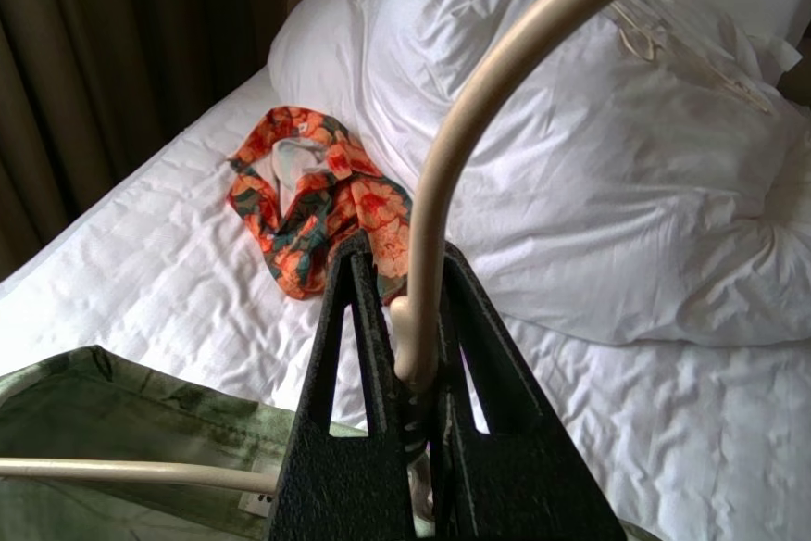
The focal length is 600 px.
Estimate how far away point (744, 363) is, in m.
0.845
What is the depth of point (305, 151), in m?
0.987
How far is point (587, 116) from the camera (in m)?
0.769
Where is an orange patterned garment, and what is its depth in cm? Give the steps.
Position in the image: (309, 194)
Edges: (267, 265), (374, 165)
Span in pixels = √((374 − 267)² + (265 − 165)²) = 146 px
Real span ≈ 23.1 cm
Depth = focal length × real span ÷ span in pixels = 600 × 23.1 ÷ 146 = 94.9 cm
